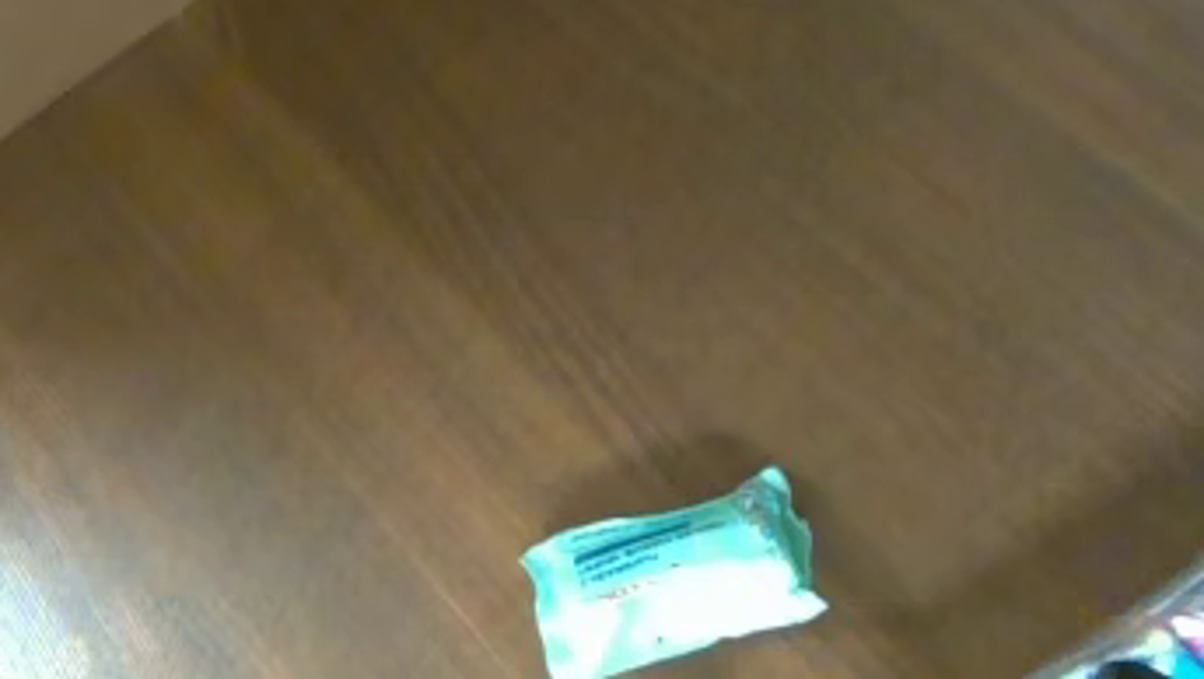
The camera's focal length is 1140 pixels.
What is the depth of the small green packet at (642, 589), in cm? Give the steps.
Physical size ≈ 11.6 cm
Edges: (541, 623), (810, 535)
Size in the image = √((810 − 541)² + (623 − 535)²) = 283 px
Distance from the camera = focal length × physical size ÷ size in the image = 1140 × 11.6 ÷ 283 = 46.7 cm
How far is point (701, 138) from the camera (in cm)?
57.8
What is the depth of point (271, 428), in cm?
54.0
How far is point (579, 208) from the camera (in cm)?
56.9
